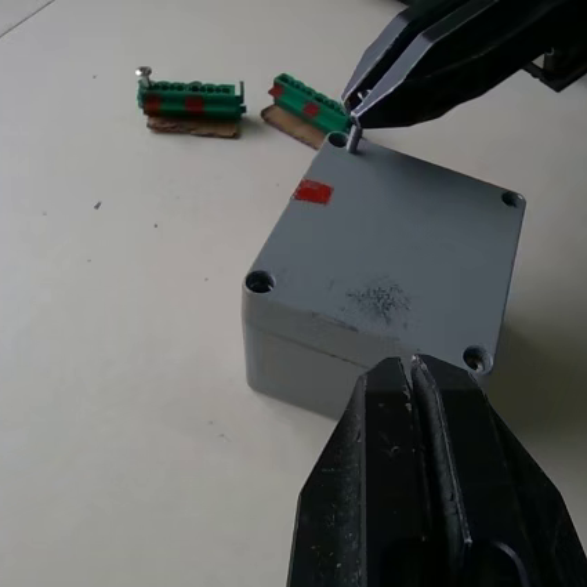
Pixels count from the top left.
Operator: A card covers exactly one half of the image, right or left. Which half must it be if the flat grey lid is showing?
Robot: left
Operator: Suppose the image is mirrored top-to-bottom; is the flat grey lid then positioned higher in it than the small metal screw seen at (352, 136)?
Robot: yes
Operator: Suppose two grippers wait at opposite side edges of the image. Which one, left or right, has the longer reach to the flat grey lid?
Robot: left
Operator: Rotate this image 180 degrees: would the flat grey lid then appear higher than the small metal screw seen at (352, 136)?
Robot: yes
